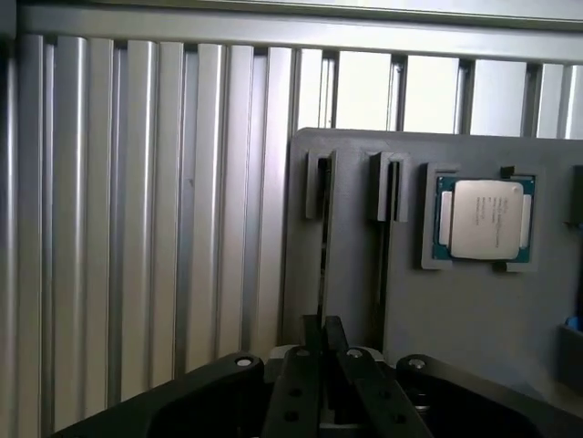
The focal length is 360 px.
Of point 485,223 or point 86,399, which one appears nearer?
point 485,223

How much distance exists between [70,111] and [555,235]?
0.288 m

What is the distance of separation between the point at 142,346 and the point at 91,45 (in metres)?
0.177

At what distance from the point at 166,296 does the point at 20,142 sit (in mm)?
122

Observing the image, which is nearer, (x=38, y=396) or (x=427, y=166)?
(x=427, y=166)

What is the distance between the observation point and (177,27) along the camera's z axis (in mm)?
202

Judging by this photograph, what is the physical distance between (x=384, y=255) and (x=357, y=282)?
0.073 ft

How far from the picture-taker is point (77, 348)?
0.212 meters

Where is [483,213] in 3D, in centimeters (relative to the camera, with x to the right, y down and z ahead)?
(10.2, -0.5, 18.9)

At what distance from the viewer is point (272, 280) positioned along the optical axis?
210 millimetres

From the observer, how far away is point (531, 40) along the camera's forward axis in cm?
20.5

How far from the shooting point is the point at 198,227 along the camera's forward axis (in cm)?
20.9

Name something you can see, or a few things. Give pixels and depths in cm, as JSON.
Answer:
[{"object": "gray fixture", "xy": [474, 311], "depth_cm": 20.5}, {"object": "ridged desk", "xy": [138, 229], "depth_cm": 20.9}]

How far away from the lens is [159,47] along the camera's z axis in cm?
20.4

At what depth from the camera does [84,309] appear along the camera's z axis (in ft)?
0.693

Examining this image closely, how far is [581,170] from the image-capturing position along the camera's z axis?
19.5 centimetres

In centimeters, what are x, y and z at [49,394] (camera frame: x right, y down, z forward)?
(-14.6, 10.4, 21.5)
